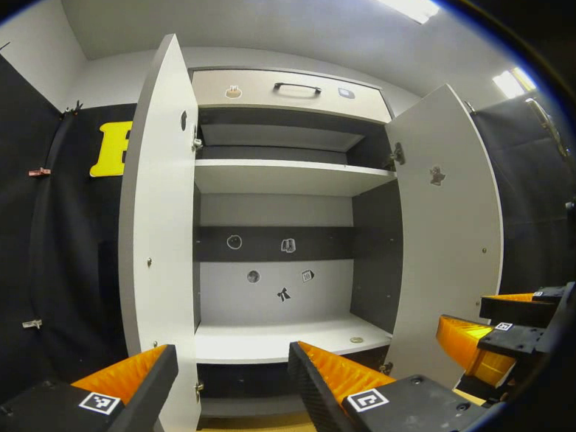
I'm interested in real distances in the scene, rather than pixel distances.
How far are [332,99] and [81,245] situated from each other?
1100 mm

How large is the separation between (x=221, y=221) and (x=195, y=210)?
0.417ft

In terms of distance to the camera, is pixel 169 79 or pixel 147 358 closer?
pixel 147 358

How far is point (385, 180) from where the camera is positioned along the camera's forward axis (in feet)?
1.964

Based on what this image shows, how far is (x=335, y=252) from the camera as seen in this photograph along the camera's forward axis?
2.566 ft

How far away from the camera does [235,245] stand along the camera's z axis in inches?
27.63

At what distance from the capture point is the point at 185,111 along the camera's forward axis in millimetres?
366

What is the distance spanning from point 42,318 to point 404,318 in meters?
1.286

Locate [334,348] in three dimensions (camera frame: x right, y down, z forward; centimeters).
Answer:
(12.5, 33.2, 45.4)

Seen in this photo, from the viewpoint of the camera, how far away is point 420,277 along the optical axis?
17.31 inches

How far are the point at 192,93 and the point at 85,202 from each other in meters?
0.772

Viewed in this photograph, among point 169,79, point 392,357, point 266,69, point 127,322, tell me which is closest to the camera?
point 127,322

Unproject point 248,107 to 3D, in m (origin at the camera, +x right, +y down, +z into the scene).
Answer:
(-0.082, -0.307, 0.523)

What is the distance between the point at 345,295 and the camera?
76.9 cm

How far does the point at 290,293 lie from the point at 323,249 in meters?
0.192

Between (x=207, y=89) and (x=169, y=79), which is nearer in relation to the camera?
(x=169, y=79)

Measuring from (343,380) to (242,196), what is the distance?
688 mm

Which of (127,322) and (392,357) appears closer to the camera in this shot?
(127,322)

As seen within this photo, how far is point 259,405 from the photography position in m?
0.403

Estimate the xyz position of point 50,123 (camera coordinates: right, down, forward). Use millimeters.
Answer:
(-1095, -582, 617)

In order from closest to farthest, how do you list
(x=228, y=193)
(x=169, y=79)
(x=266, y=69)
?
(x=169, y=79) < (x=266, y=69) < (x=228, y=193)

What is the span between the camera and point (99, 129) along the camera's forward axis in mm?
816

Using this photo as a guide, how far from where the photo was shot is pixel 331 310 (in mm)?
749
